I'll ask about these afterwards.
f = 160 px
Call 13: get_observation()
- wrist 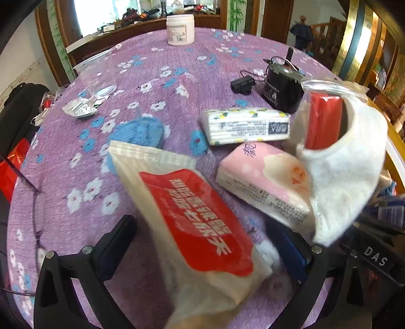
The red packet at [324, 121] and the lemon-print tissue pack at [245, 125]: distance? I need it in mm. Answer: About 64 mm, straight-line.
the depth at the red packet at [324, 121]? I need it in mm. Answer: The red packet at [324, 121] sits about 87 mm away.
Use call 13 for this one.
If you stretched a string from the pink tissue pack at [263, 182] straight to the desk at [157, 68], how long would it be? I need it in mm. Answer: The distance is about 300 mm.
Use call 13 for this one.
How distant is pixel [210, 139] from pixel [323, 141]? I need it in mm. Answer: 93 mm
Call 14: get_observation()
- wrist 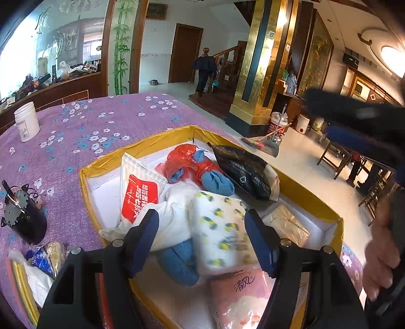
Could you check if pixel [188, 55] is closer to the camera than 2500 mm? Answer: No.
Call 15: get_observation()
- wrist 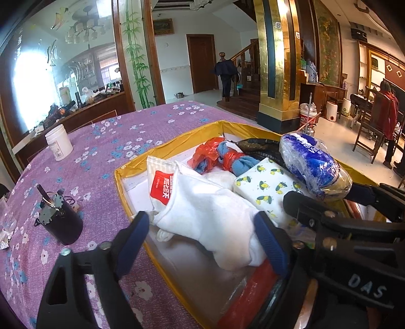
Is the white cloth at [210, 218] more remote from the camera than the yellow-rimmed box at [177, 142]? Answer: No.
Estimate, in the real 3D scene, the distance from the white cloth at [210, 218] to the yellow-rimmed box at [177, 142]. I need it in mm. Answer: Estimated: 178 mm.
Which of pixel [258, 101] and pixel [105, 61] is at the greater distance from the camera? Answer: Pixel [258, 101] is more distant.
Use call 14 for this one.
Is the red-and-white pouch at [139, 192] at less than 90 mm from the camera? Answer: No.
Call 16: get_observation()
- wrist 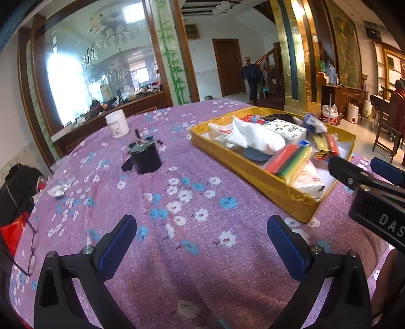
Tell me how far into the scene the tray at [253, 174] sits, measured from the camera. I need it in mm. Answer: The depth is 204 mm.
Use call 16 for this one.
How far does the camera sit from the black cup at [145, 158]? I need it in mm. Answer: I'd estimate 291 mm.
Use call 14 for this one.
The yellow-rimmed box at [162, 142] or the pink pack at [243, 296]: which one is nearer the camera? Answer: Should be the pink pack.
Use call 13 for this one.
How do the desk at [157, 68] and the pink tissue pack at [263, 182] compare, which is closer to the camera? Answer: The nearer one is the pink tissue pack.
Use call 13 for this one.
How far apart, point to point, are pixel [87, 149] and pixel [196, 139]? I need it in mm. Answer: roughly 134 mm
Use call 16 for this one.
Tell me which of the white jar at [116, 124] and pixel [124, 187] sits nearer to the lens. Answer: That would be pixel [124, 187].
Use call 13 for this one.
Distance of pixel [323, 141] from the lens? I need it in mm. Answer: The depth is 94 mm.
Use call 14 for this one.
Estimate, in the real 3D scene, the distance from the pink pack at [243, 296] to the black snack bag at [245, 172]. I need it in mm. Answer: Approximately 151 mm.
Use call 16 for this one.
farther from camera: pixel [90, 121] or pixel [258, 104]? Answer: Pixel [258, 104] is the farther one.
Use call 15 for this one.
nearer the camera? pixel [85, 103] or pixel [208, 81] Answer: Pixel [85, 103], by the look of it.
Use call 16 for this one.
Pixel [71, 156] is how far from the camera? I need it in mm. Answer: 525 mm.
